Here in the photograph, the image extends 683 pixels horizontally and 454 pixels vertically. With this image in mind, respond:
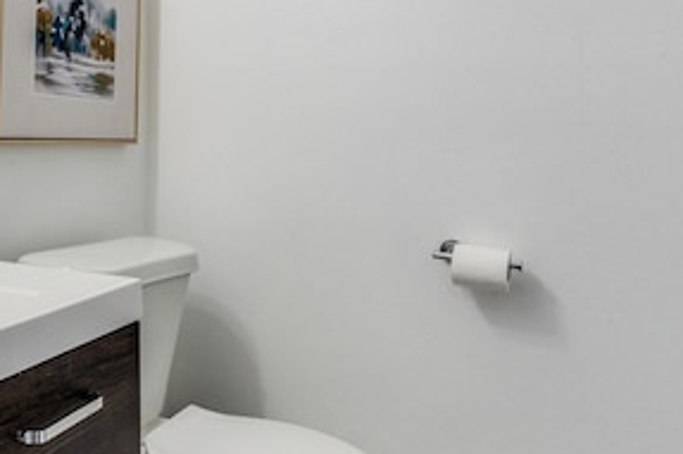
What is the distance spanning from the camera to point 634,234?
4.95 ft

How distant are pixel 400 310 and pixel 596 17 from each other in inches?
29.2

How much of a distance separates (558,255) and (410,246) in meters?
0.30

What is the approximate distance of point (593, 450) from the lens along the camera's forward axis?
158cm

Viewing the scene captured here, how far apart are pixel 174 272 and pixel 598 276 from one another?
858 millimetres

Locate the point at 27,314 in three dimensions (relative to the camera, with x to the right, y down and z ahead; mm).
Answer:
(-341, 96, 709)

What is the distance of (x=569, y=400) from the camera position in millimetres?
1577

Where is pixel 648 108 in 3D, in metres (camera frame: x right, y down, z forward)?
(0.59, -0.25, 1.47)

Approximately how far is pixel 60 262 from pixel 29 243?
0.16m

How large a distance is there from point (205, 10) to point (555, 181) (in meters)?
0.92

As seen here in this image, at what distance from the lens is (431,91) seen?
157 cm

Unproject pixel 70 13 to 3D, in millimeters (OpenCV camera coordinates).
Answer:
(-579, -457, 1342)

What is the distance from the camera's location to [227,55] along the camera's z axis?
1.69 metres

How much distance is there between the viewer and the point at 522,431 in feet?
5.28

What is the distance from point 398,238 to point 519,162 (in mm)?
306

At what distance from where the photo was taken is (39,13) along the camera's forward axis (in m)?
1.25

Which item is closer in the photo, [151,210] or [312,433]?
[312,433]

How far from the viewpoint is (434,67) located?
156 centimetres

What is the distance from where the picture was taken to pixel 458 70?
1545 mm
